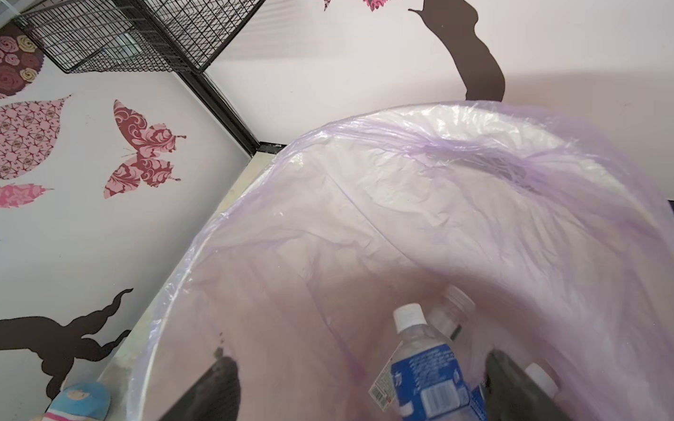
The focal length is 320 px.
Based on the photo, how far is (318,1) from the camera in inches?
16.65

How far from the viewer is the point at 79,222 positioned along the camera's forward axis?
62.1cm

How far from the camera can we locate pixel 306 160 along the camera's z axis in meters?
0.250

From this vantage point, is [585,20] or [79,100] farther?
[79,100]

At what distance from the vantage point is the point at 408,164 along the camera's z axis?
0.253m

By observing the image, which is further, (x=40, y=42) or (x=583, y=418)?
(x=40, y=42)

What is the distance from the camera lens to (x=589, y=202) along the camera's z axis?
0.148 meters

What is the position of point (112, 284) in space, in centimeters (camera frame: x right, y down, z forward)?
(-44.5, 13.5, 68.6)

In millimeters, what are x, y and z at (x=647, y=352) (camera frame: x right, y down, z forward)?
(138, 59, 134)

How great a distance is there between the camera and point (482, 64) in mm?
383

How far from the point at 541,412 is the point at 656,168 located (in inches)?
18.55

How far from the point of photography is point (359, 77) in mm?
500

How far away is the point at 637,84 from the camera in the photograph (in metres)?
0.314

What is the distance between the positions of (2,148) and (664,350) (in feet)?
2.532

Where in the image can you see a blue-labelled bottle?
(430,381)

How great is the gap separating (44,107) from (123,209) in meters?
0.203

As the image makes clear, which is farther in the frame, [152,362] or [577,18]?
[577,18]

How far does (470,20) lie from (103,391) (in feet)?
2.487
